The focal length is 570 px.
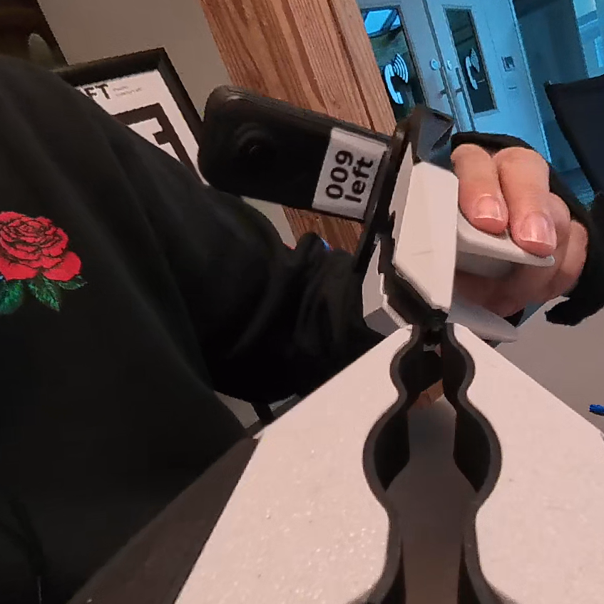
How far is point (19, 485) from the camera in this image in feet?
1.096

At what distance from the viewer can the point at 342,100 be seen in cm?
95.1

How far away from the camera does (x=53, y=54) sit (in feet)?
15.162

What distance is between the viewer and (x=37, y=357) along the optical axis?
0.363m

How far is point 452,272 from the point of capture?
0.534 feet

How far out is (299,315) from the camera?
488 mm

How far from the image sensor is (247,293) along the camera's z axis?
0.482 metres

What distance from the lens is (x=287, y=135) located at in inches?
11.01

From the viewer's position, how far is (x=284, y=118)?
27.6cm
